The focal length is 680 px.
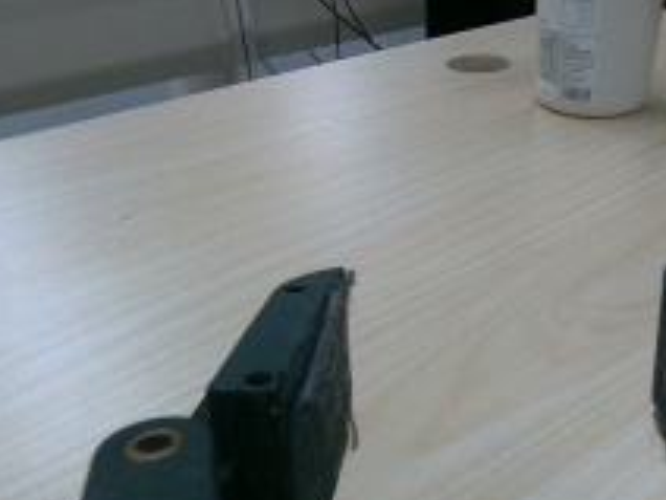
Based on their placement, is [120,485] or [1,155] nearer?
[120,485]

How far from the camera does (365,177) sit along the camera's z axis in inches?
13.59

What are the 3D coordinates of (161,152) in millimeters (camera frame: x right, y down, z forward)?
(-91, -53, 395)

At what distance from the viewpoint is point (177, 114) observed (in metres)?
0.45

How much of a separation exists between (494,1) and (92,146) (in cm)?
118.2

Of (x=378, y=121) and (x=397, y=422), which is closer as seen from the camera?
(x=397, y=422)

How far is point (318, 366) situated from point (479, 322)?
0.527ft

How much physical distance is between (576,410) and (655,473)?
3.0cm

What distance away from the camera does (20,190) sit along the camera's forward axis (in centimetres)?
37.1

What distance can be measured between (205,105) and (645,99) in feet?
0.91

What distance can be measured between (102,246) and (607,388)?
0.710 ft

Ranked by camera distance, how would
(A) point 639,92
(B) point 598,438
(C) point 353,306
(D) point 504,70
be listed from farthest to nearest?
(D) point 504,70 > (A) point 639,92 > (C) point 353,306 > (B) point 598,438

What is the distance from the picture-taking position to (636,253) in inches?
10.21

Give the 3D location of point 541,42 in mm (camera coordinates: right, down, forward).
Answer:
(122, -121, 386)

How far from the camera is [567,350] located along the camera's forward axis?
215 mm

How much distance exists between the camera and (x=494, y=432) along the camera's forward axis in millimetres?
190

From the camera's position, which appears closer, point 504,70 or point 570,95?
point 570,95

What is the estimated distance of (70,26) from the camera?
1443mm

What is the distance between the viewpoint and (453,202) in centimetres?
31.2

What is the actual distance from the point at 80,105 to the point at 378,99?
1.20 meters

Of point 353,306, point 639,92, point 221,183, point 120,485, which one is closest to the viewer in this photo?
point 120,485

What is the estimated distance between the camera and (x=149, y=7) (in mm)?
1506

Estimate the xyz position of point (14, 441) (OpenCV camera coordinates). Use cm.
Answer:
(-9.1, 5.6, 21.5)
